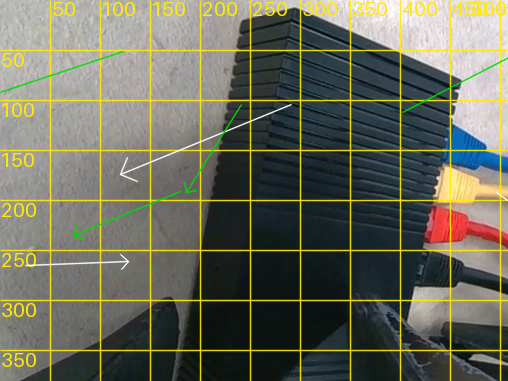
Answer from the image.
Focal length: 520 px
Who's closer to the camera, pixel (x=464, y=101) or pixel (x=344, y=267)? pixel (x=344, y=267)
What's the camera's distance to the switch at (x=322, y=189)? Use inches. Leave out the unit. 5.5
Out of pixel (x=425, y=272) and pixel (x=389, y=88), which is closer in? pixel (x=389, y=88)
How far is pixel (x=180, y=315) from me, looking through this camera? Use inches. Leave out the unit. 6.0
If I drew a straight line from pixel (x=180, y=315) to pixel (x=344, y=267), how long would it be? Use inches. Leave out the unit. 2.0
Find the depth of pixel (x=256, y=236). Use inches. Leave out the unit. 5.2
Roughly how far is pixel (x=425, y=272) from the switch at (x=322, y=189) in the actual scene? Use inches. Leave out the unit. 2.5
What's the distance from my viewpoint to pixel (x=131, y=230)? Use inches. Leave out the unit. 5.7
